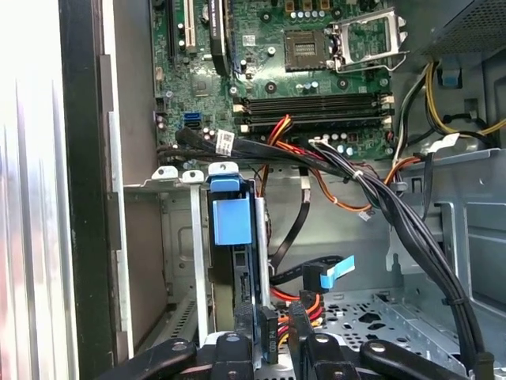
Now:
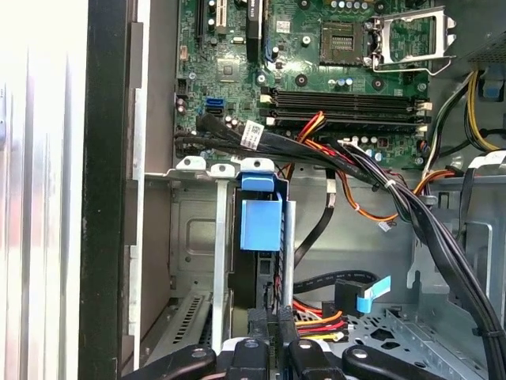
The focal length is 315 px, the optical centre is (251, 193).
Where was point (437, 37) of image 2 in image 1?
[391, 35]
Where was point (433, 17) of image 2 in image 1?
[386, 18]
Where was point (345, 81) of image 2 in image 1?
[311, 84]
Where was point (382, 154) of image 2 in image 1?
[353, 148]
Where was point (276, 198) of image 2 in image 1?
[244, 196]
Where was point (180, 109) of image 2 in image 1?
[160, 126]
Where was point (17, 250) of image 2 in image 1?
[21, 273]
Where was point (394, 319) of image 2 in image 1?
[380, 303]
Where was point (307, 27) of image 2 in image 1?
[272, 38]
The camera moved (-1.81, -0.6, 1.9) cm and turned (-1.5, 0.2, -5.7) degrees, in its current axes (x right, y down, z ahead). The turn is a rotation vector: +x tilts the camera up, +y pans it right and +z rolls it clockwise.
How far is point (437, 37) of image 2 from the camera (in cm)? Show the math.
In image 1: (391, 35)
Lens distortion: small
Corrected for the turn = (391, 35) rotated by (1.5, -0.2, 5.7) degrees = (407, 40)
Parallax in x = 407 - 437 = -30 px
Pixels from centre = 407 - 251 = 156 px
Depth = (focal length × move right - pixels from centre × move ahead) / parallax = (315 × (-1.81) - 156 × 1.9) / (-30) = (-570.15 - 296.4) / (-30) = -866.55 / (-30) = 28.9 cm
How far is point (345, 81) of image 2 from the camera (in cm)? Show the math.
In image 1: (311, 84)
Lens distortion: small
Corrected for the turn = (311, 84) rotated by (1.5, -0.2, 5.7) degrees = (321, 81)
Parallax in x = 321 - 345 = -24 px
Pixels from centre = 321 - 251 = 70 px
Depth = (focal length × move right - pixels from centre × move ahead) / parallax = (315 × (-1.81) - 70 × 1.9) / (-24) = (-570.15 - 133) / (-24) = -703.15 / (-24) = 29.3 cm
